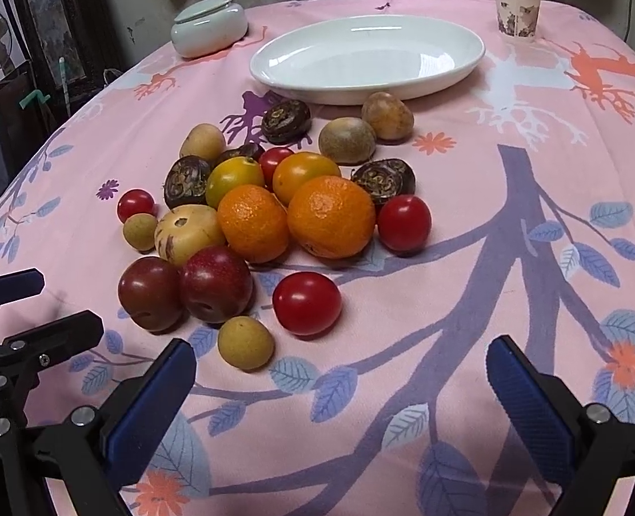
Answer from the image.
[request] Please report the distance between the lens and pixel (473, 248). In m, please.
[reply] Somewhere near 0.182 m.
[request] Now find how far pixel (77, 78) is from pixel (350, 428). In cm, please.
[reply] It's about 177.4 cm.
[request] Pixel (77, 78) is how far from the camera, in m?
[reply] It's roughly 1.181 m from the lens.
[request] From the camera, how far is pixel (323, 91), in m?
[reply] Its depth is about 0.260 m.
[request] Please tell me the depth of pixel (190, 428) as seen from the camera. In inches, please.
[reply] Roughly 5.9 in.
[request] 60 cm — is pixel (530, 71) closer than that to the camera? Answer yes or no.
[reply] yes
